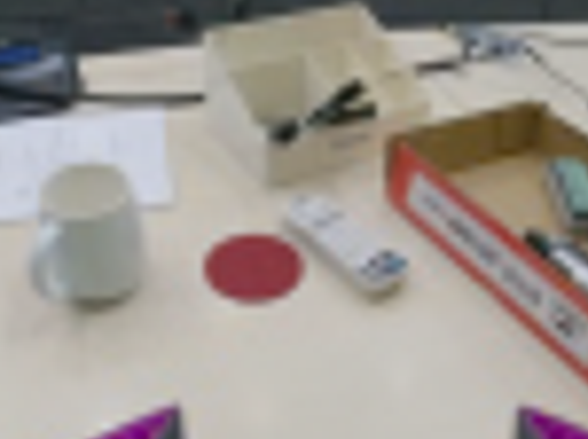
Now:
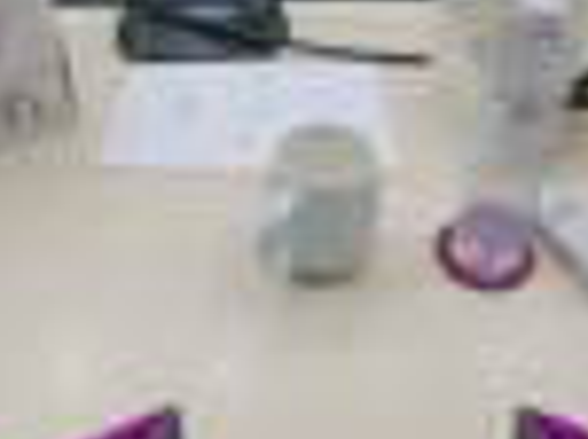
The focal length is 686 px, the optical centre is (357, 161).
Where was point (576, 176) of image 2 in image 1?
[348, 187]
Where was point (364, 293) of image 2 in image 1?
[138, 313]
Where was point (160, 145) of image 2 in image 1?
out of view
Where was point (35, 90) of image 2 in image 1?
out of view
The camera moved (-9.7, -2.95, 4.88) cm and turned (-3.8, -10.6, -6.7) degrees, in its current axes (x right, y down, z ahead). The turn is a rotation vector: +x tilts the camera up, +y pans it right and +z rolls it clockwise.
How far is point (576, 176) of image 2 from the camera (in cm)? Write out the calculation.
Same point in image 1: (348, 187)
Lens distortion: too large to triangulate
Estimated depth: about 68.1 cm
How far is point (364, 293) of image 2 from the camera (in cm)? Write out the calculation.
Same point in image 1: (138, 313)
Lens distortion: too large to triangulate
Estimated depth: about 53.8 cm
